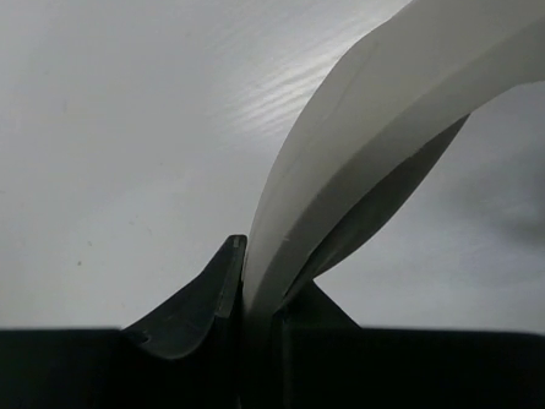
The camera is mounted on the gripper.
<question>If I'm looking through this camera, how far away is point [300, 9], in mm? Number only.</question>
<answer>261</answer>
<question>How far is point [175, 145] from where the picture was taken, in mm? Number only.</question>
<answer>324</answer>
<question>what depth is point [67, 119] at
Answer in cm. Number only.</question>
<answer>35.4</answer>
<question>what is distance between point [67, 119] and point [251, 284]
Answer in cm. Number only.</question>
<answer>31.2</answer>
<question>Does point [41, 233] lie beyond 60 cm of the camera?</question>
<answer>No.</answer>
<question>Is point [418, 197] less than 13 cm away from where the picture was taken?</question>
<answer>No.</answer>
